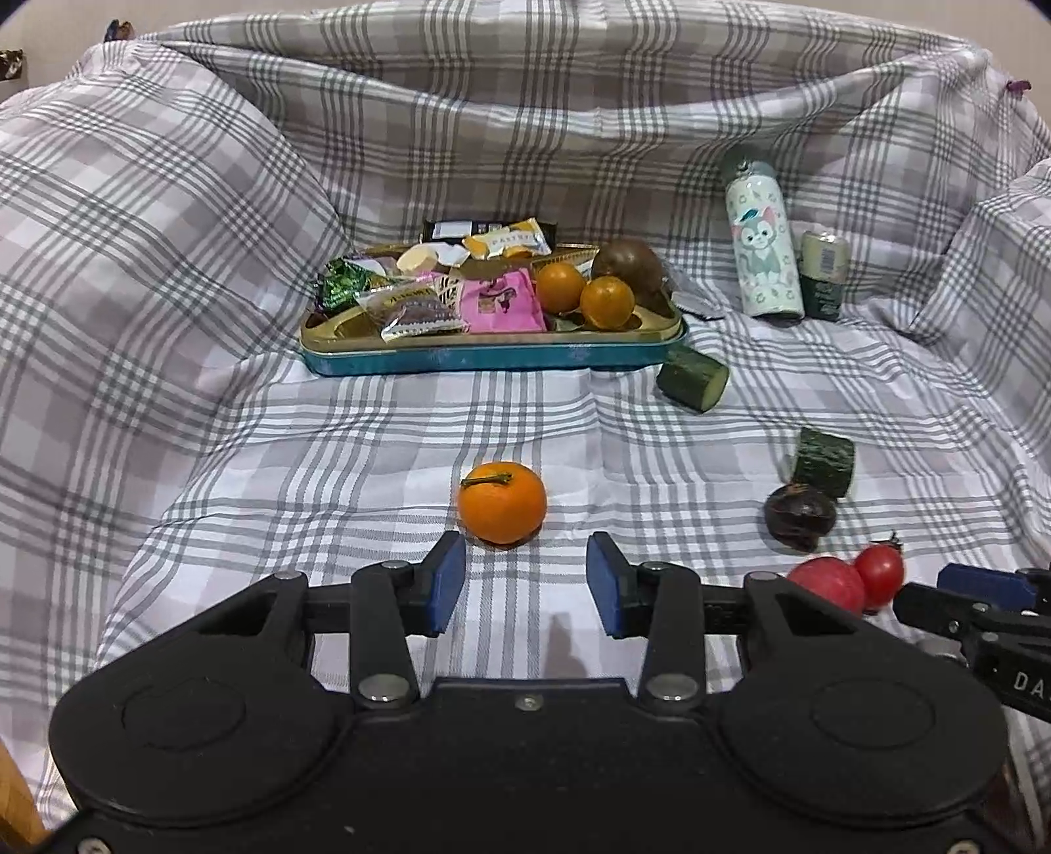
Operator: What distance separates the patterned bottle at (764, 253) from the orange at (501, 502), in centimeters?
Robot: 37.2
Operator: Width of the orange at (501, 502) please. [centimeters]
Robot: 4.2
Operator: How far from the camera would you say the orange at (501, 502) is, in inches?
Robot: 8.7
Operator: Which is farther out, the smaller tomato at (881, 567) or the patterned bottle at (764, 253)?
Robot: patterned bottle
